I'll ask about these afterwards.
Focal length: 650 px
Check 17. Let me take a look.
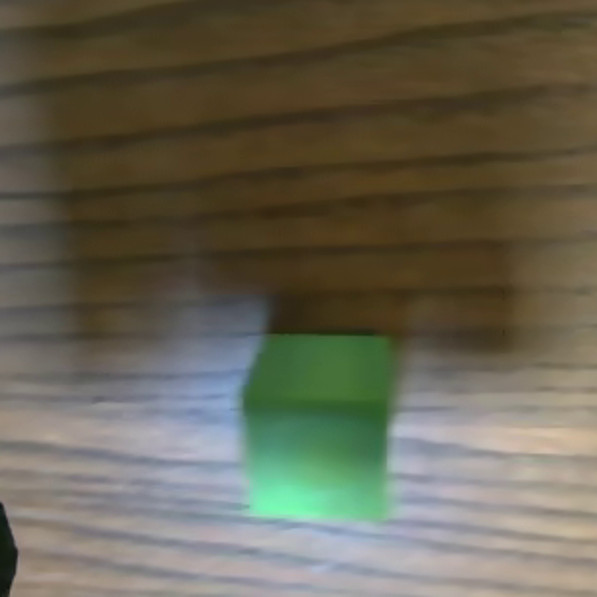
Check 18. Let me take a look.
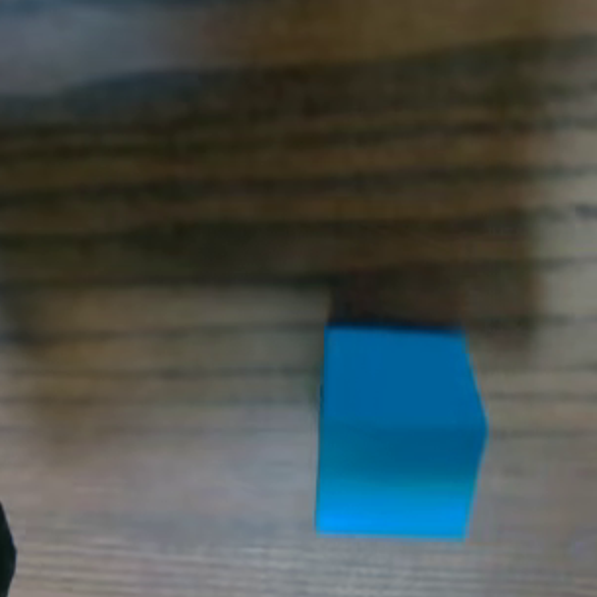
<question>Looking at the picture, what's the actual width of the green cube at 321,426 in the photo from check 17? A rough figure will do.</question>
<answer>25 mm wide.</answer>
